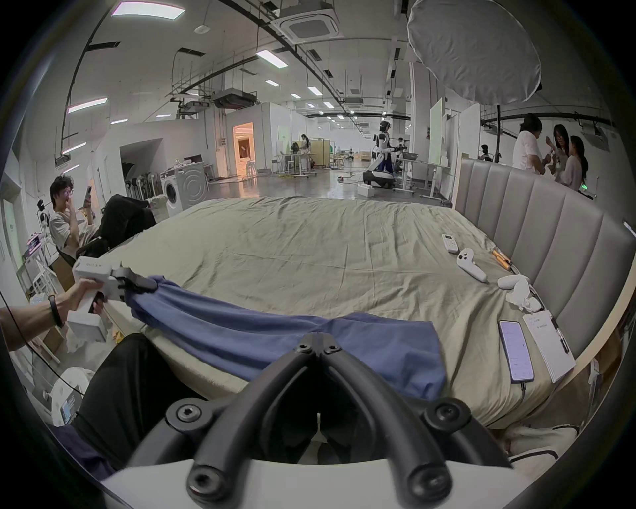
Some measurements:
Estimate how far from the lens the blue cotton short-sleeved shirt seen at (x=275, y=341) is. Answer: 285 mm
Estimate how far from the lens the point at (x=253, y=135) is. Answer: 6244 mm
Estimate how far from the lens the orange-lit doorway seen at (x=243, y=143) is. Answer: 6596 mm
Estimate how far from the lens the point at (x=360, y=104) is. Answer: 5858 mm
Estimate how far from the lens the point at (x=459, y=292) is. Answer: 387 mm
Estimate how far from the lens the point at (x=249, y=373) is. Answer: 251 mm
